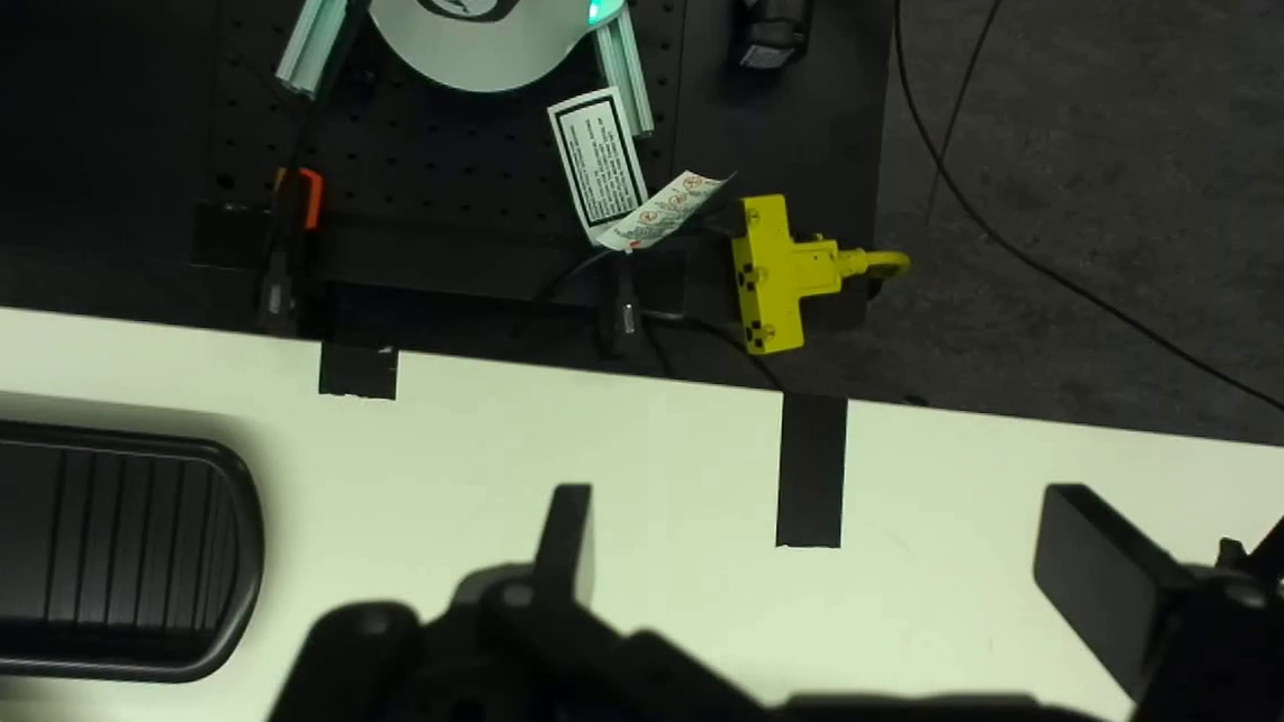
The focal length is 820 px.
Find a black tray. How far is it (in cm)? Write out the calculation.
Location: (96, 537)
Edge pixels: (87, 676), (98, 431)
Apparent size = √((98 - 87)² + (676 - 431)²) = 245 px
True size ≈ 14.8 cm
Distance = focal length × true size / apparent size = 820 × 14.8 / 245 = 49.5 cm
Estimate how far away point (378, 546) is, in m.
0.562
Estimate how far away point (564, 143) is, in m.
0.546
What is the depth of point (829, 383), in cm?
149.0
